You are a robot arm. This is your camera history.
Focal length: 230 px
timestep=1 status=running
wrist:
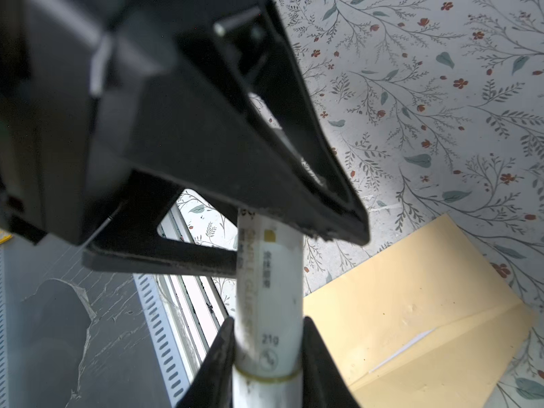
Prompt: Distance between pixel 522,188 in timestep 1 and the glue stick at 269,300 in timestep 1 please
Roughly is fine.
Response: Around 37 centimetres.

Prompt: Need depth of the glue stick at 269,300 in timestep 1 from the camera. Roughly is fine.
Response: Around 7 centimetres.

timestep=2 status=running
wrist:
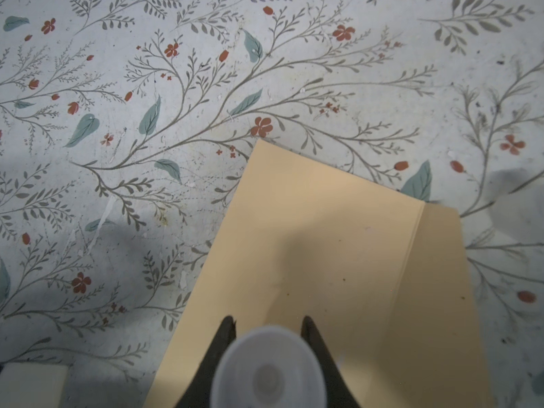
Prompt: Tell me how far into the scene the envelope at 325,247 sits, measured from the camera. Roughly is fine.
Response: Around 14 centimetres.

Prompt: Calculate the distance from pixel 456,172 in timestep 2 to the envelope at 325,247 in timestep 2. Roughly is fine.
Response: Around 9 centimetres.

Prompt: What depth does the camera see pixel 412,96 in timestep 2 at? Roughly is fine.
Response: Around 15 centimetres.

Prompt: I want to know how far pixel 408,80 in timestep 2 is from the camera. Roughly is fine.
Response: Around 15 centimetres.

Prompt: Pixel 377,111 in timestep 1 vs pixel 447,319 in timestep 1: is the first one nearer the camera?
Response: No.

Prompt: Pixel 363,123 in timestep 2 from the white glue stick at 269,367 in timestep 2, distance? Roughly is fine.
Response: Around 14 centimetres.

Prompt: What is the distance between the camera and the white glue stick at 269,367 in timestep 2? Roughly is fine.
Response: Around 7 centimetres.

